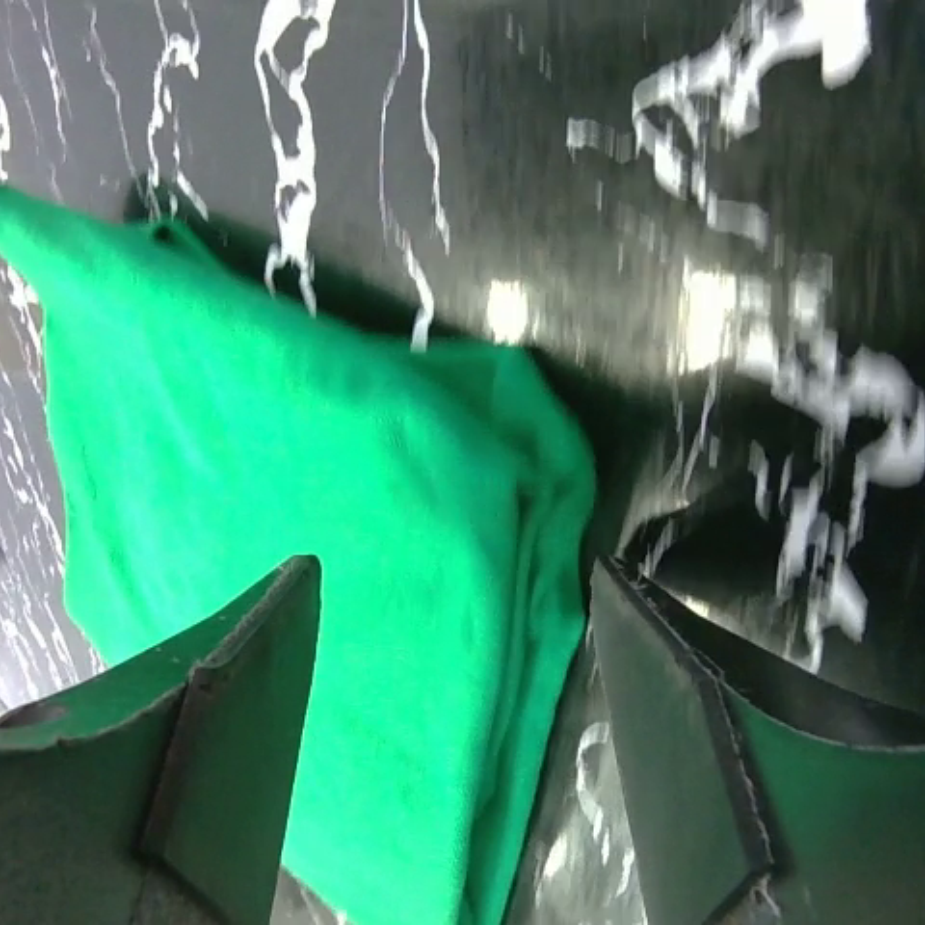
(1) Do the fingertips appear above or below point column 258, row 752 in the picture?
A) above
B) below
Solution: A
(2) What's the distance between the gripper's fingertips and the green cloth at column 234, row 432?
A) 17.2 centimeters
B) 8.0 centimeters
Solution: B
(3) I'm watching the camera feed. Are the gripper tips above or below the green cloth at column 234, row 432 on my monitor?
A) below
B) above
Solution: A
